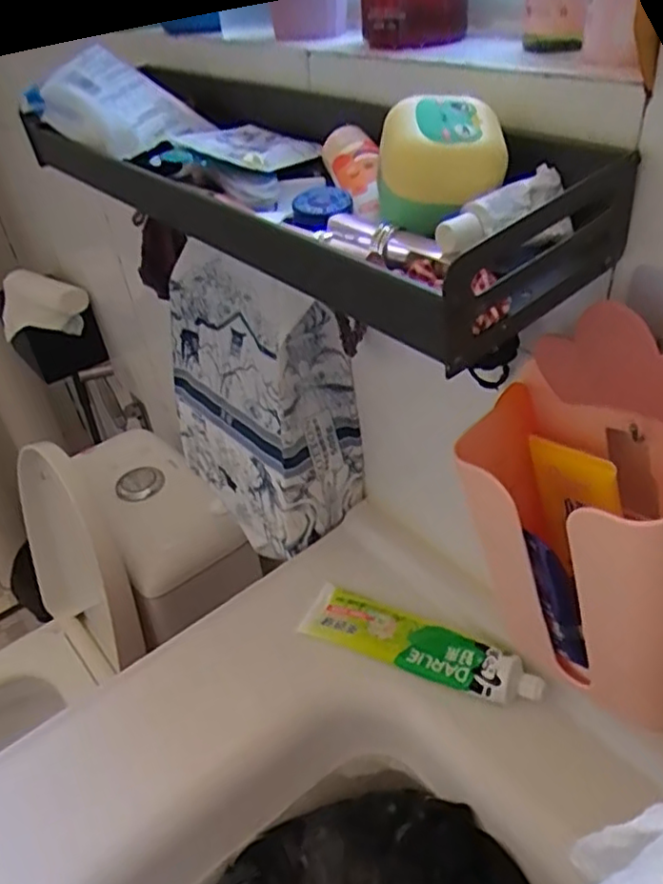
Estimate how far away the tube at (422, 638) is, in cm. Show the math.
Edges: (311, 607), (543, 692)
Physical size ≈ 20.7 cm
Size in the image = √((543 - 311)² + (692 - 607)²) = 247 px
Focal length ≈ 660 px
Distance = focal length · physical size / size in the image = 660 · 20.7 / 247 = 55.3 cm
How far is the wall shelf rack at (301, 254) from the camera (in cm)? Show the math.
Edges: (27, 137), (626, 247)
Physical size ≈ 38.5 cm
Size in the image = √((626 - 27)² + (247 - 137)²) = 609 px
Distance = focal length · physical size / size in the image = 660 · 38.5 / 609 = 41.7 cm
